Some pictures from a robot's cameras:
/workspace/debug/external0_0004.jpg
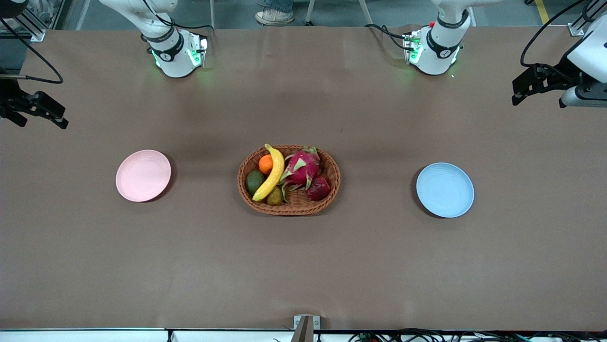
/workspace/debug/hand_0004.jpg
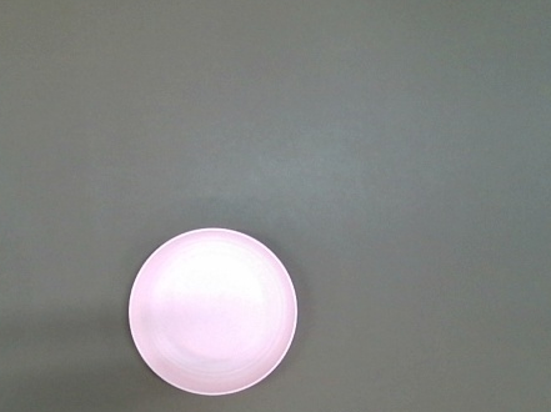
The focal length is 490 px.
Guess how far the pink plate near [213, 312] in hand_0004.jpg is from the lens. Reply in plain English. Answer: 579 mm from the camera.
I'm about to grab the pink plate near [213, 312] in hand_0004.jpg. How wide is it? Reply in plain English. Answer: About 196 mm across.
